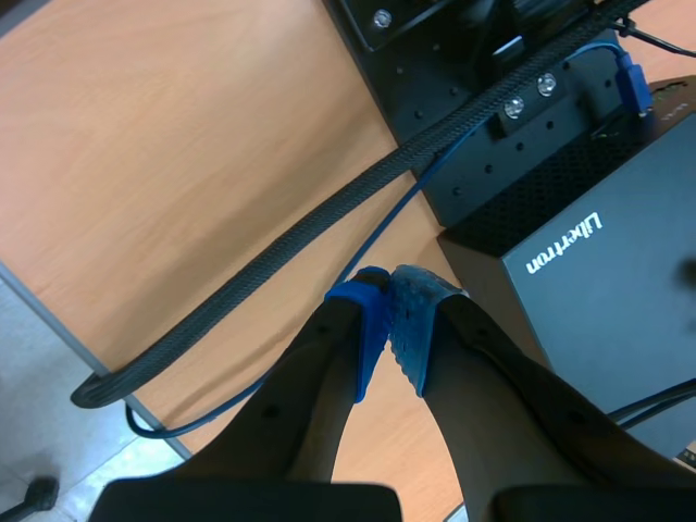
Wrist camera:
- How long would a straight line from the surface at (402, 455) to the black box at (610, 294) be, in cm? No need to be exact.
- approximately 20 centimeters
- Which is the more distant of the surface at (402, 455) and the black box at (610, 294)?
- the surface at (402, 455)
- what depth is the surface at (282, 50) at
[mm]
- approximately 258 millimeters
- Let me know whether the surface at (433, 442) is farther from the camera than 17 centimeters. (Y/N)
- Y
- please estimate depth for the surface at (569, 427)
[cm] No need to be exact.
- approximately 6 centimeters
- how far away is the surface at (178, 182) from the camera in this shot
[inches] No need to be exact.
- approximately 10 inches
